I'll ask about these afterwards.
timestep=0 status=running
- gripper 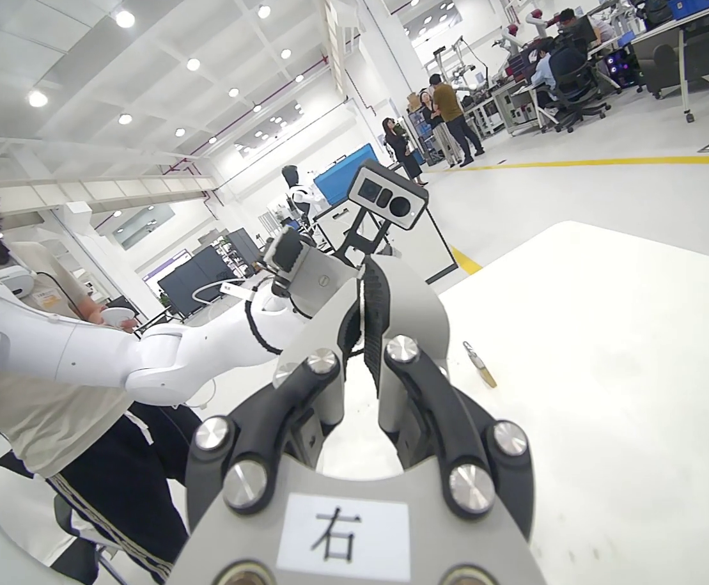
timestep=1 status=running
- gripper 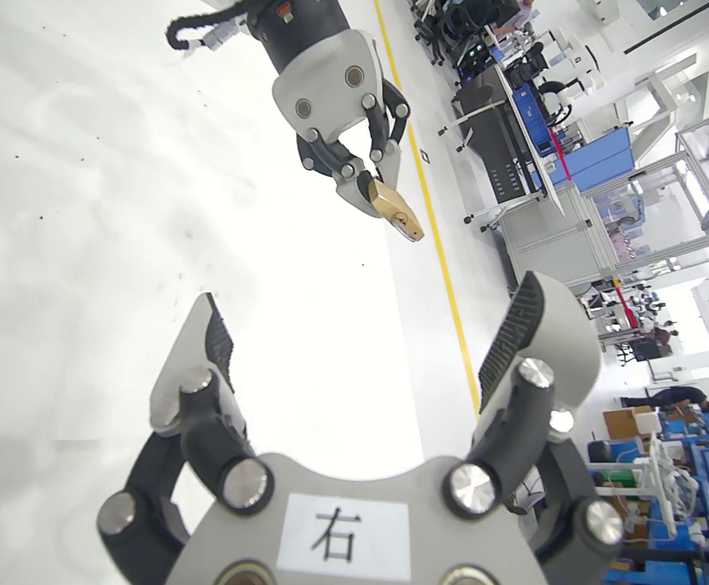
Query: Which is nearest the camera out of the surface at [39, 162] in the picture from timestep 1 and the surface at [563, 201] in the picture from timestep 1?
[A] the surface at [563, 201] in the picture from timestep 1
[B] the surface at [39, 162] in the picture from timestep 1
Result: [B] the surface at [39, 162] in the picture from timestep 1
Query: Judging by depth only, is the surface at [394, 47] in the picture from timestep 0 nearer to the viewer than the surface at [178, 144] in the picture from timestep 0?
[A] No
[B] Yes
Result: [B] Yes
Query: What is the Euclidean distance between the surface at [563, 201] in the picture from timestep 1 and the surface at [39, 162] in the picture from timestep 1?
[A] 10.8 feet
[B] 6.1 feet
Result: [A] 10.8 feet
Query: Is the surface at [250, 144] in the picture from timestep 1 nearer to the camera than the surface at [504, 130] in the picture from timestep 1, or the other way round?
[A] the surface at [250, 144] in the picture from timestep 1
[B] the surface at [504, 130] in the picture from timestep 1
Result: [A] the surface at [250, 144] in the picture from timestep 1
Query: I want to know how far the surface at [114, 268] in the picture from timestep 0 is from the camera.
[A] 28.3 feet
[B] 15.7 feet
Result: [B] 15.7 feet
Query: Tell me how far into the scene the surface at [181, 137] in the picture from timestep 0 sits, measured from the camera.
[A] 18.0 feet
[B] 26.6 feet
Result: [A] 18.0 feet
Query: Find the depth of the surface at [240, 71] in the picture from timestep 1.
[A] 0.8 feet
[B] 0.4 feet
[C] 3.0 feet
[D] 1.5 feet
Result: [D] 1.5 feet
